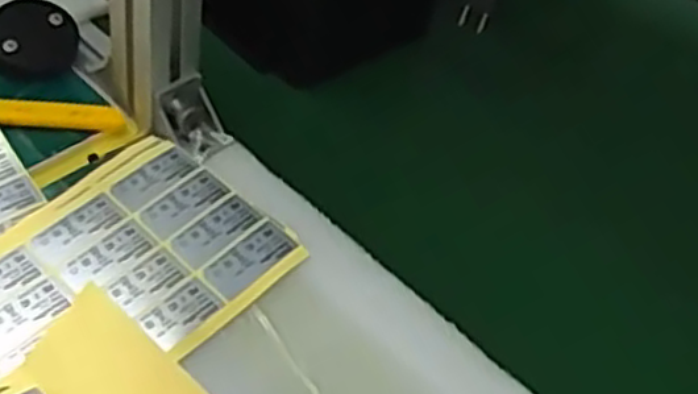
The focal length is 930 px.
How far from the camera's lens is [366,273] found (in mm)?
512

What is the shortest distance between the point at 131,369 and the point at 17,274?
91 millimetres

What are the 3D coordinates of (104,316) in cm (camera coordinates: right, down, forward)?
(-12.3, 6.1, 46.2)

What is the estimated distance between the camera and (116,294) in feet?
1.58

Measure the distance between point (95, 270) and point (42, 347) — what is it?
0.181 ft

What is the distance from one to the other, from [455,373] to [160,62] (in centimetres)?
24.5

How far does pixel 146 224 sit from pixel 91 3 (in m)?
0.22

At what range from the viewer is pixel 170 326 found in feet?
1.56

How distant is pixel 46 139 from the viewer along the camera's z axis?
56.3cm

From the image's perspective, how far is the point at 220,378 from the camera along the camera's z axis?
462 mm

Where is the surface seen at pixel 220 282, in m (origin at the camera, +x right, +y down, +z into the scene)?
(-0.069, 0.046, 0.498)

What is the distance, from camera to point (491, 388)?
0.48m

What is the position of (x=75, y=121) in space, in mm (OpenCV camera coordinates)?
(-171, -46, 566)

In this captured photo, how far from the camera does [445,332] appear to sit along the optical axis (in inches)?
19.51

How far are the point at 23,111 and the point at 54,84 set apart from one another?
4.3cm

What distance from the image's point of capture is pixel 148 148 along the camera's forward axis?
0.56 m

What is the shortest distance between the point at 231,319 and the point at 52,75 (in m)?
0.23

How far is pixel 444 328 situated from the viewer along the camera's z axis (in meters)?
0.50

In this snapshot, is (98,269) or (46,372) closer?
(46,372)
